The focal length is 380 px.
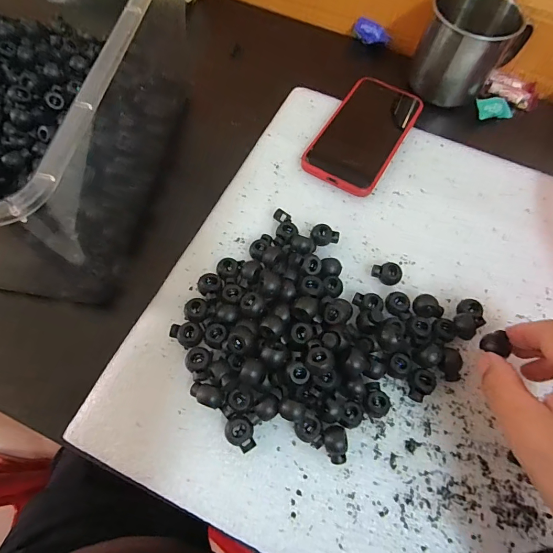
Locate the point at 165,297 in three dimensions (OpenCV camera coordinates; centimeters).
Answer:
(-8.4, 1.6, 28.8)

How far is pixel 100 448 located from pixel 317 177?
27.0 centimetres

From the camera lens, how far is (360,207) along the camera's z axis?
33.6cm

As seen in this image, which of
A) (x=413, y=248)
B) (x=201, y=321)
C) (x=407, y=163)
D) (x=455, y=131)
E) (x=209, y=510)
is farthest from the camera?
(x=455, y=131)

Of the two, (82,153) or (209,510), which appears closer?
(209,510)

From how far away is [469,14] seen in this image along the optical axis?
1.259 feet

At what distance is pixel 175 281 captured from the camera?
0.966ft

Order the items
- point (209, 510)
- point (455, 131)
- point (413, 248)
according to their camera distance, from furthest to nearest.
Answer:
point (455, 131)
point (413, 248)
point (209, 510)

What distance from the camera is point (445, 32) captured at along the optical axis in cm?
37.0

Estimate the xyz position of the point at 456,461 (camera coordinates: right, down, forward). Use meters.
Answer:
(0.116, 0.120, 0.247)

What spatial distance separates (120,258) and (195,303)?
0.083 meters

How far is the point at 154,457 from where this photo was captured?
241 millimetres

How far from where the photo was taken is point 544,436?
18.5 cm

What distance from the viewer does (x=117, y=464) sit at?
0.787 feet

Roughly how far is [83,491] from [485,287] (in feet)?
1.397

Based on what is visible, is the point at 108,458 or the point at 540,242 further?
the point at 540,242

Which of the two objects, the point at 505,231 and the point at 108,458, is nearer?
the point at 108,458

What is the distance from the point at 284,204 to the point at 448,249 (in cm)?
14.2

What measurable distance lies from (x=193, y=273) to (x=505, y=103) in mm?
363

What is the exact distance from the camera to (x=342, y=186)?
34.3 cm

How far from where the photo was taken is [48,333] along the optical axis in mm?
287

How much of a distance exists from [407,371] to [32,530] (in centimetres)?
38.6

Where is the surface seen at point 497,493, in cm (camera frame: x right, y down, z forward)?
(13.9, 13.7, 24.0)
